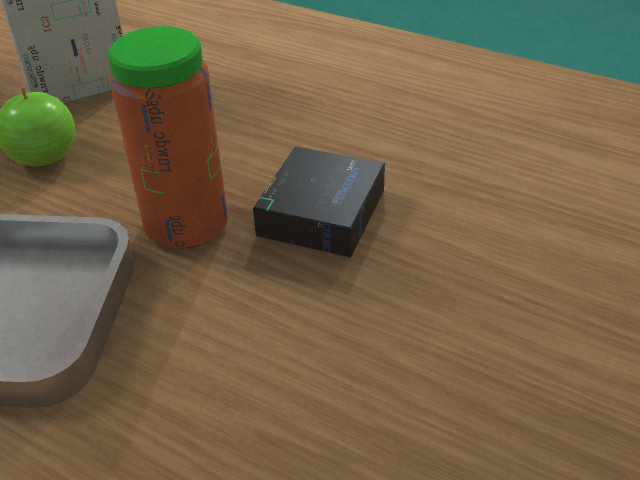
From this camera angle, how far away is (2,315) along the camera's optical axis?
0.512m

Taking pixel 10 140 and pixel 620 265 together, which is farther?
pixel 10 140

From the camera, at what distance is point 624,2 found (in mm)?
2652

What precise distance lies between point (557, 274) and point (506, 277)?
0.035 m

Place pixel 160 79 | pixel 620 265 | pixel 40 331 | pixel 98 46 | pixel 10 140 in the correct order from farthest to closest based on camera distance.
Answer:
pixel 98 46, pixel 10 140, pixel 620 265, pixel 40 331, pixel 160 79

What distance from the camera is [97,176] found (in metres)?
0.632

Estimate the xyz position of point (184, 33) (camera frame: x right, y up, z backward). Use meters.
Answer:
(-0.086, 0.132, -0.496)

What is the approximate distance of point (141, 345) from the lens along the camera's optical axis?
49.3cm

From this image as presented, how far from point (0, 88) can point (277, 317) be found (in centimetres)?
41.4

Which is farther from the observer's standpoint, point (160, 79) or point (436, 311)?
point (436, 311)

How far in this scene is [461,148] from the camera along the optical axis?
648mm

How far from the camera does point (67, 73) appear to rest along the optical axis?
70.5cm

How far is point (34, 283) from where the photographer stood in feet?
1.754

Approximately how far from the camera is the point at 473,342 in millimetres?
488

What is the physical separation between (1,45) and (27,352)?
450 millimetres

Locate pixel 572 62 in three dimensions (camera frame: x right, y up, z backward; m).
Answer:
(0.762, 0.536, -2.349)

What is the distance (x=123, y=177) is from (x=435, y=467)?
0.351 meters

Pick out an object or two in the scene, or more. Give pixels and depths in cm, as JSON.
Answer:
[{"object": "jar", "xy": [169, 134], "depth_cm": 49.2}]
